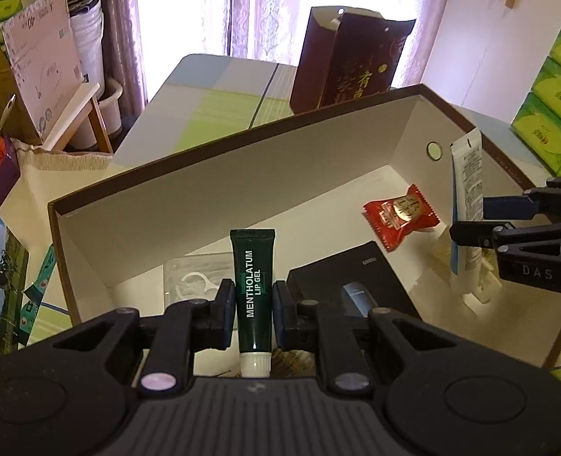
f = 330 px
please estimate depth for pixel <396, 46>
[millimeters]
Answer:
295 millimeters
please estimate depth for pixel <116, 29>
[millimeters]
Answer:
1046 millimeters
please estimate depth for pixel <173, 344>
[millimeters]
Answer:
74 millimeters
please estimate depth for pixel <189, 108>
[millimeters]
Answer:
407 millimeters
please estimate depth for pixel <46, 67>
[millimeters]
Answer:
714 millimeters
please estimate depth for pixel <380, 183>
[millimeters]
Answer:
355 millimeters
